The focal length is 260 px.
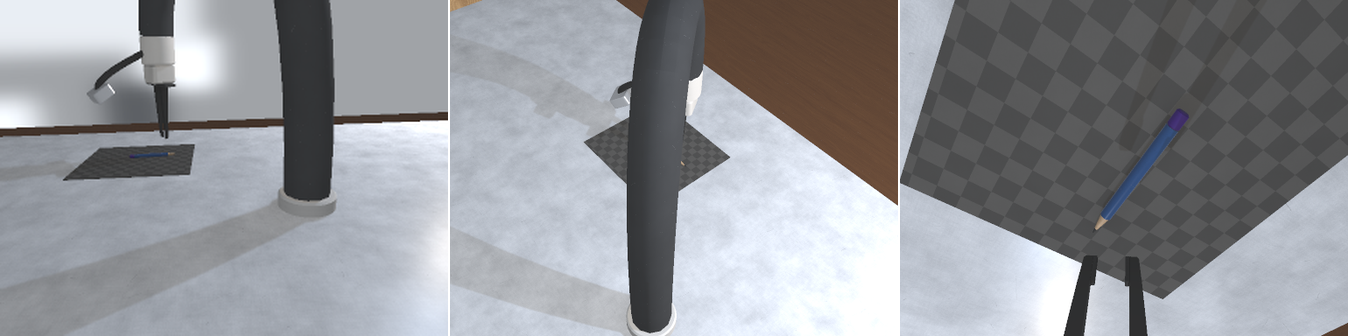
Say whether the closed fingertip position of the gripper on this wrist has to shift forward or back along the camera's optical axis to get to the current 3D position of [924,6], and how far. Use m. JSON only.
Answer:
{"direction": "back", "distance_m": 0.023}

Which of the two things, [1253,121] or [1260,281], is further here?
[1260,281]

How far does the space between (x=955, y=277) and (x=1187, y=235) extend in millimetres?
207

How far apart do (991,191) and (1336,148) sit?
0.755 feet

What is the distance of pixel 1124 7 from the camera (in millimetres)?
125

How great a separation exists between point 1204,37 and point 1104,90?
0.191 feet

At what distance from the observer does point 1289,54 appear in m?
0.136

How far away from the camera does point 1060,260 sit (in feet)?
0.723

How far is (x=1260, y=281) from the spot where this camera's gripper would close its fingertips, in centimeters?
16.6

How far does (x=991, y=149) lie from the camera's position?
0.164 metres

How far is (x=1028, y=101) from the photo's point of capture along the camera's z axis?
149 millimetres

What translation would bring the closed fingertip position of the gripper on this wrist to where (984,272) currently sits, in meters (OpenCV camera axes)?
(-0.116, 0.040, 0.078)

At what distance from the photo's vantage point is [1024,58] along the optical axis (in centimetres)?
13.7

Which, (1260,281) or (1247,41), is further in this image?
(1260,281)

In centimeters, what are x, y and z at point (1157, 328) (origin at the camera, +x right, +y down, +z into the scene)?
(3.6, 17.1, 27.5)

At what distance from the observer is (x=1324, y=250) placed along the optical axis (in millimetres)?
215

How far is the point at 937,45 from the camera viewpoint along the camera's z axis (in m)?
0.136

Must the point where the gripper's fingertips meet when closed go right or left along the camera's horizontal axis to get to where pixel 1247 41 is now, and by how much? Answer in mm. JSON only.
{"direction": "right", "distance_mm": 71}

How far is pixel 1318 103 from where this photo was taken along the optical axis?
5.89 inches

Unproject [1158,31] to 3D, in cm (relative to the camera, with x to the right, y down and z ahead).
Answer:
(1.7, -6.9, 13.1)

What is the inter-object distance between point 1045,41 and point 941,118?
0.080 meters

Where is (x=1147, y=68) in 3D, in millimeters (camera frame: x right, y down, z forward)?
(13, -54, 140)

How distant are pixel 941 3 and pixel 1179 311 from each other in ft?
0.981

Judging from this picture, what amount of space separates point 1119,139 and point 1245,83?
0.078m
